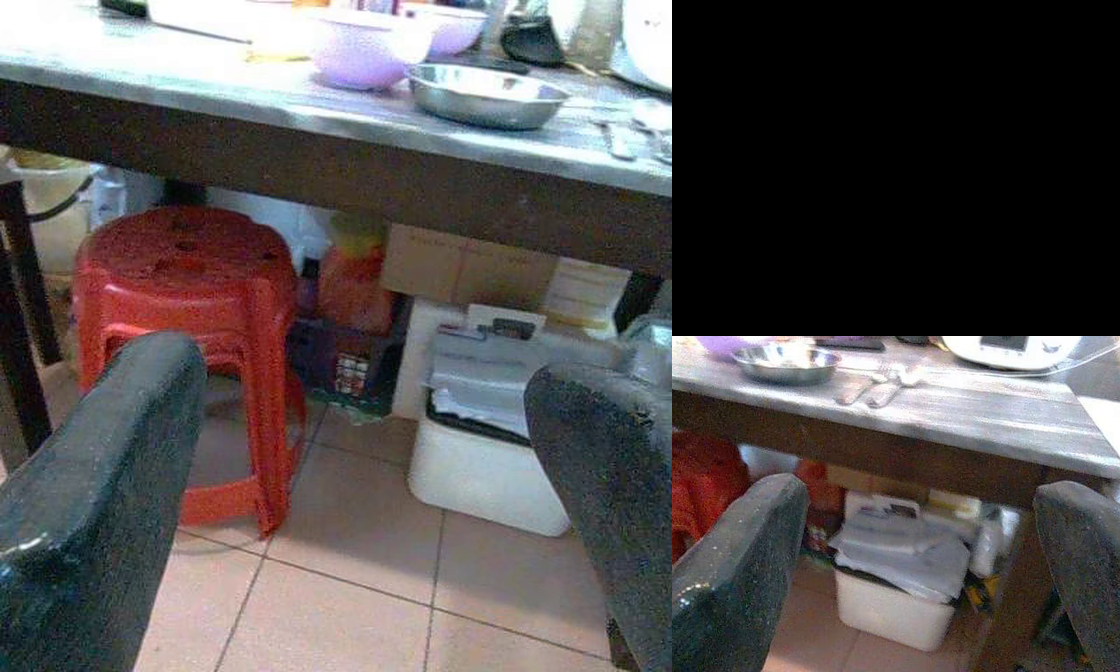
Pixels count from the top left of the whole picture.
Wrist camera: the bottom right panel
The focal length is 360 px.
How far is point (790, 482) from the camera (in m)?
0.09
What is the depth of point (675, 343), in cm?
67.3
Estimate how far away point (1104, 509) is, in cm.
7.8
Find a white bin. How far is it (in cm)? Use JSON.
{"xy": [892, 608], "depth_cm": 91.0}
